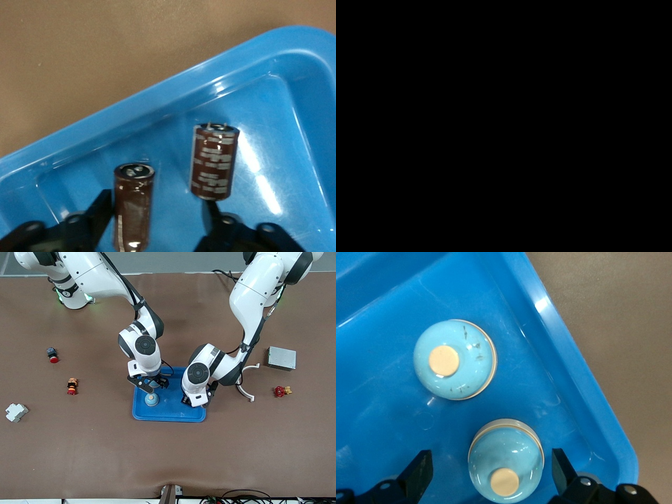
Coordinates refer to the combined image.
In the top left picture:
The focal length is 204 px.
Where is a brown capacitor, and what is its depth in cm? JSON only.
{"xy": [133, 203], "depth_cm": 13.2}
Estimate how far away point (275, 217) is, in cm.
15.8
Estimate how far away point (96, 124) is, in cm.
12.3
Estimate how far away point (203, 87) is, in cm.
11.4
